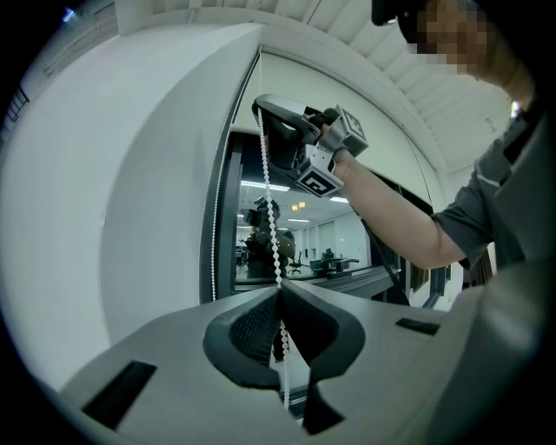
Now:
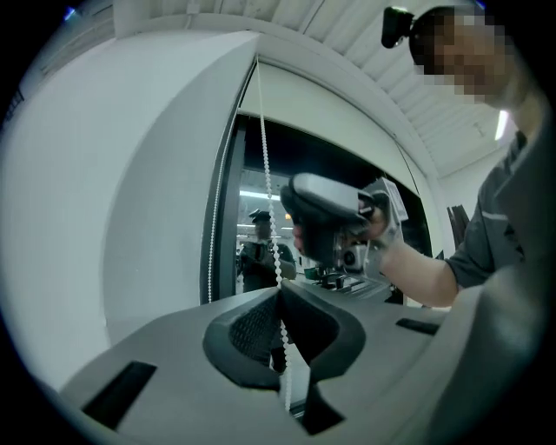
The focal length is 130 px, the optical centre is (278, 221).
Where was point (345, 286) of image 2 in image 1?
[345, 270]
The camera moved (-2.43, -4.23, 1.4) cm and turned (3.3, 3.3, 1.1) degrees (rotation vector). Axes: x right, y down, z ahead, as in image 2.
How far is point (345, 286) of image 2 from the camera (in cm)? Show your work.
Match in image 1: (345, 270)
Lens distortion: too large to triangulate
Estimated depth ~ 46.2 cm
